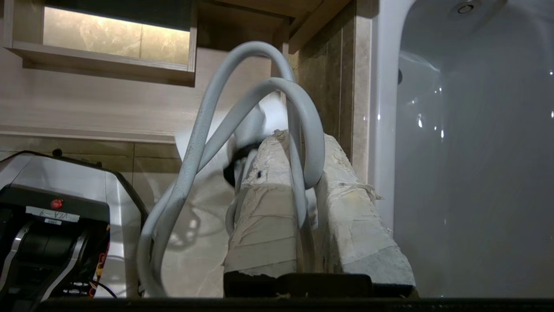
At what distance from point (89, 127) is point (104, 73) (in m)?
0.154

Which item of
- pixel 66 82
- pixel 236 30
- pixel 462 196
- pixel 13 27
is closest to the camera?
pixel 13 27

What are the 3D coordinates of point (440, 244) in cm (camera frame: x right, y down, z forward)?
(67.7, 37.2, 114.0)

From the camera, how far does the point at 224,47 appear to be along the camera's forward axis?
34.44 inches

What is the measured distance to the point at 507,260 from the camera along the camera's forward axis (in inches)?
36.61

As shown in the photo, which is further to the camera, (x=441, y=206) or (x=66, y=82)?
(x=441, y=206)

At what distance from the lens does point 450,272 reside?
3.652 feet

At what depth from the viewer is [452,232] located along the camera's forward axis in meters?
1.103

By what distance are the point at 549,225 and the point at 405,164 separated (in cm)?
44.9

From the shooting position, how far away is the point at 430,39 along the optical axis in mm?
982

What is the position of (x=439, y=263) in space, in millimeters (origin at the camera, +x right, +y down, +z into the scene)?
(673, 453, 1137)

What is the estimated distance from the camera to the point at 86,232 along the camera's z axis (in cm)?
79.6

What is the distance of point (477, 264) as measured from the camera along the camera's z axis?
3.331 feet

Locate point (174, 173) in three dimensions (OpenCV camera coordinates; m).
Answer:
(-0.396, 0.073, 1.056)

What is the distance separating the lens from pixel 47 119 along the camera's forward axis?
0.708 meters

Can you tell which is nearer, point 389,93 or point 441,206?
point 389,93

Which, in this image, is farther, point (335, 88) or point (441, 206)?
point (441, 206)

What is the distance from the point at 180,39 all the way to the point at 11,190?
1.981 feet

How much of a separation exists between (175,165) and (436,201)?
1066 millimetres

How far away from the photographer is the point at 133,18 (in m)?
0.796

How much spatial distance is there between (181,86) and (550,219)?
1.194m

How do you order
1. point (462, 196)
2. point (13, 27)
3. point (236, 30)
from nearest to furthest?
point (13, 27)
point (236, 30)
point (462, 196)

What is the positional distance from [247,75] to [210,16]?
19.9 centimetres
